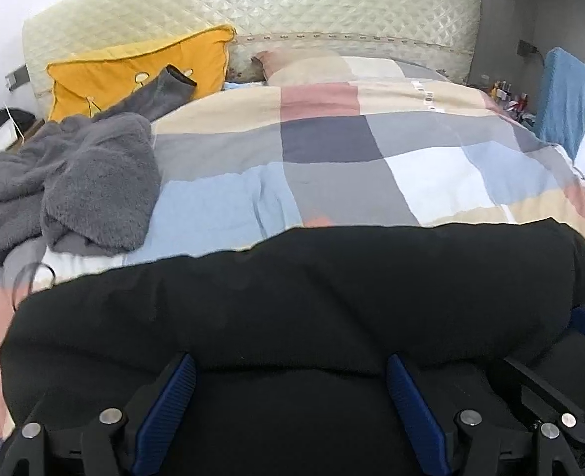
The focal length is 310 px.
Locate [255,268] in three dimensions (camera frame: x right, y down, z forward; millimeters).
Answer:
(-16, 13, 128)

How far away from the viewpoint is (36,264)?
349 millimetres

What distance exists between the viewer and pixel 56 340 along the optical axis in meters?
0.110

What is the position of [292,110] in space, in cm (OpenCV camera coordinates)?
(-0.1, -26.9, 60.3)

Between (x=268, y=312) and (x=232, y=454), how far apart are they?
0.057m

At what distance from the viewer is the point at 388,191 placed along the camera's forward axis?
0.450 metres

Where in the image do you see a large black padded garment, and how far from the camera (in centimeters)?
(294, 295), 12.0 centimeters

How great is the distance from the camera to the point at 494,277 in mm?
114

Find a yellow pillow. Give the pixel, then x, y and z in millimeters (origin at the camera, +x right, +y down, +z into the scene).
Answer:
[135,73], at (-464, -512, 730)

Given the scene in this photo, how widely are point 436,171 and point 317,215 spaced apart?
0.244 metres

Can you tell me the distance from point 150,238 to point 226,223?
10.9cm

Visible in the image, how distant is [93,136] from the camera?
0.456m

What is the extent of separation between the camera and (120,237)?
36.1cm

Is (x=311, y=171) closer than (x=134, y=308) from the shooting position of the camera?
No

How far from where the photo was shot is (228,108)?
1.918 ft

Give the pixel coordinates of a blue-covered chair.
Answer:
(563, 92)

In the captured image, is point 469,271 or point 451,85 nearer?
point 469,271

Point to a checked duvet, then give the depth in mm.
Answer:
[343,157], 512 mm

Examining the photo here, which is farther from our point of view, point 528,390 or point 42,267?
point 42,267

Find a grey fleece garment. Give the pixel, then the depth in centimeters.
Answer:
[85, 182], 35.9 centimeters

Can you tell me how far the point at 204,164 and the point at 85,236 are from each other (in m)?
0.230

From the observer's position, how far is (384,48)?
0.919 meters
